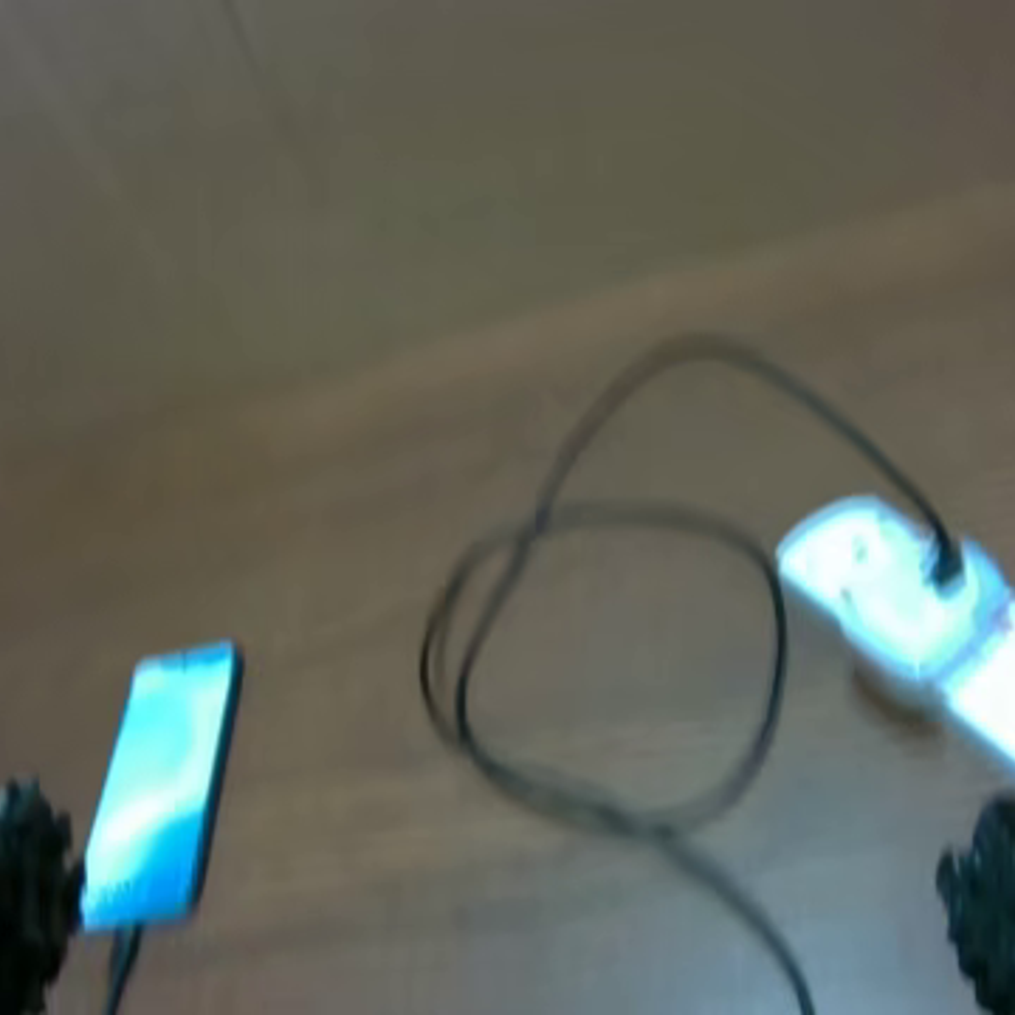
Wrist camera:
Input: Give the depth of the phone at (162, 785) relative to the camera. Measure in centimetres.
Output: Somewhere near 51.4 cm.
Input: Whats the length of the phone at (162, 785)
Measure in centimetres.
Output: Looks like 16.2 cm.
